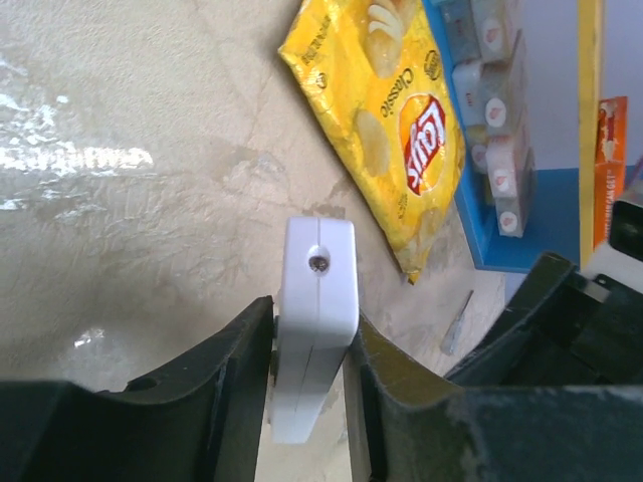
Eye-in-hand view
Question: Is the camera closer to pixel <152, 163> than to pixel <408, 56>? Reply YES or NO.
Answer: YES

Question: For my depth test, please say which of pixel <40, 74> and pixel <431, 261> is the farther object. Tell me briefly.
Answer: pixel <431, 261>

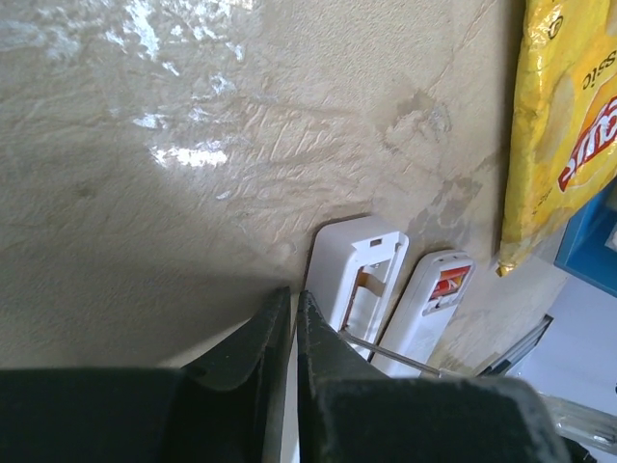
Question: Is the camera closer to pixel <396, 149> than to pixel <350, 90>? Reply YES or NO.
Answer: NO

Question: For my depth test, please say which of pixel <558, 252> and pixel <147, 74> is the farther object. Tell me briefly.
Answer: pixel <558, 252>

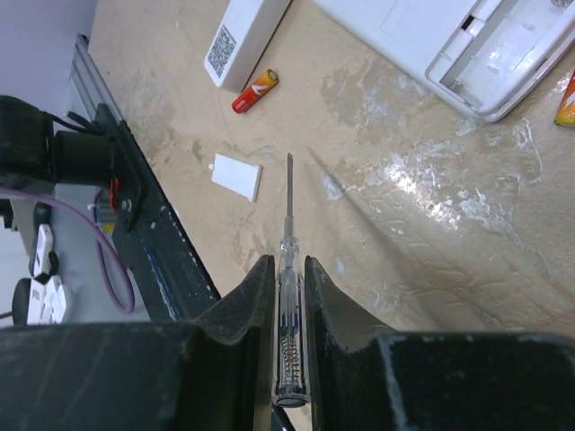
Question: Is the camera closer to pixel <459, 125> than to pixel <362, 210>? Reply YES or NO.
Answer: YES

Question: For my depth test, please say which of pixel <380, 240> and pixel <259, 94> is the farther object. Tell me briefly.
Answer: pixel <259, 94>

